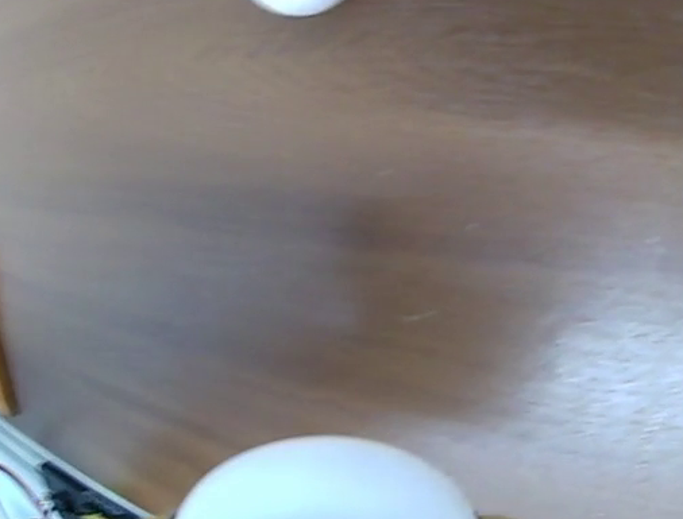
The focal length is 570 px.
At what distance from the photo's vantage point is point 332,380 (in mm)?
245

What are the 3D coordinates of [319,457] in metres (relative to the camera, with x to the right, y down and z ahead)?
(-0.003, 0.026, 0.071)

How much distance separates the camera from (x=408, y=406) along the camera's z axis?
0.230 m

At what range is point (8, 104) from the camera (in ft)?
1.045

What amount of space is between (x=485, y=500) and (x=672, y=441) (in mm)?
87

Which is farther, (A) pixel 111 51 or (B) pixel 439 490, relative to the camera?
(A) pixel 111 51

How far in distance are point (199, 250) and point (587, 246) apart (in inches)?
6.76

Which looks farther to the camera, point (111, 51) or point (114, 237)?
point (114, 237)

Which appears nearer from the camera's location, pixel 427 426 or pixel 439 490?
pixel 439 490

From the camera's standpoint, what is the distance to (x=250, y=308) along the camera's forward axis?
0.258 meters

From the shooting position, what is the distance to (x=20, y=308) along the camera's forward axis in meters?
0.378

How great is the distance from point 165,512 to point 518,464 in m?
0.265

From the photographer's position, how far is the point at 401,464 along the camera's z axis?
72 mm

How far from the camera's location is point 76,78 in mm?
276

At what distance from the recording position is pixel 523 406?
8.05 inches

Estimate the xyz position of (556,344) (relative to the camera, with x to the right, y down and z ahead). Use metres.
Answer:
(0.077, 0.030, 0.191)

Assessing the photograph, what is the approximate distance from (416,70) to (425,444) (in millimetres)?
150

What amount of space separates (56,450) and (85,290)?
0.655 ft

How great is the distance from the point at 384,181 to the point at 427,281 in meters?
0.040

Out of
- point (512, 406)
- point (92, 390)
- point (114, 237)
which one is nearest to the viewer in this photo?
point (512, 406)

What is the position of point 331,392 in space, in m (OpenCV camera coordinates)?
(-0.005, 0.059, 0.248)

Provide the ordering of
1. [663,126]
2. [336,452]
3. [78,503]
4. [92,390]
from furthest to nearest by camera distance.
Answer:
[78,503] > [92,390] > [663,126] > [336,452]

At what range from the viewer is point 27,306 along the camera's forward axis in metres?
0.371
